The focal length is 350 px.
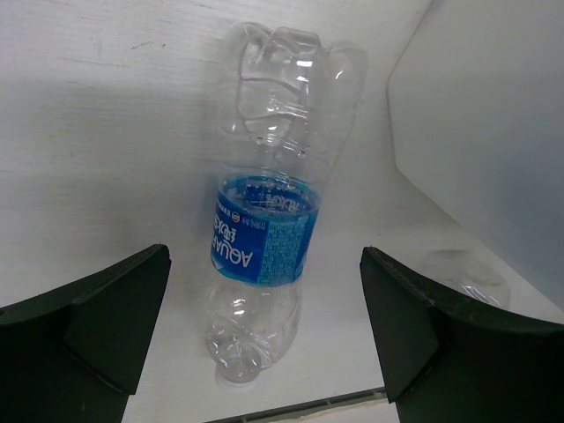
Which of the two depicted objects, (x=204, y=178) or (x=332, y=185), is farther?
(x=332, y=185)

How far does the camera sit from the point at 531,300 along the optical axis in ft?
1.270

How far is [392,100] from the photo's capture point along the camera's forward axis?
214mm

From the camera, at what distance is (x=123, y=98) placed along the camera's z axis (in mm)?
175

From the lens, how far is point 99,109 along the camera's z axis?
0.570ft

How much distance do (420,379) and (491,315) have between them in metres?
0.027

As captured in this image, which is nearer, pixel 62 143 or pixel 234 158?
pixel 62 143

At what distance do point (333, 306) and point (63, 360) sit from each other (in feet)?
0.792

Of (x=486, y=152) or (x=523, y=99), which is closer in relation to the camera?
(x=523, y=99)

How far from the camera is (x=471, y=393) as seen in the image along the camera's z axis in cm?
6.7

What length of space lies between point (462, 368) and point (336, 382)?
0.315 m

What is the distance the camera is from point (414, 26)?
0.662 feet

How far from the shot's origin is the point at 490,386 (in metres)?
0.062

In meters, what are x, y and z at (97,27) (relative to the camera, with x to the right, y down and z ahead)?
(-0.082, -0.086, 0.158)

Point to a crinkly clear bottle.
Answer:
(264, 176)

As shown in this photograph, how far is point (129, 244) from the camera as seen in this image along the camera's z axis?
8.37 inches

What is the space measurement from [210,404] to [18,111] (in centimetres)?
26.9

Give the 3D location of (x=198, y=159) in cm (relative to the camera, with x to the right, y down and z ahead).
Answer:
(-4.4, -3.2, 20.1)
